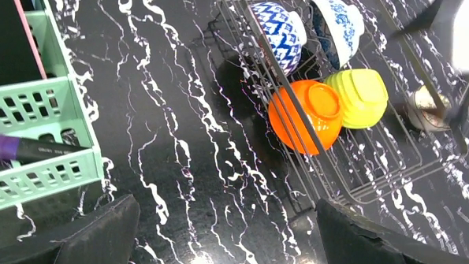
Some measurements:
Counting only the direction the gripper points, the orange bowl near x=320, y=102 is ahead of the jaw tips by 25.5 cm.
The side of the gripper that the orange bowl is on is the right.
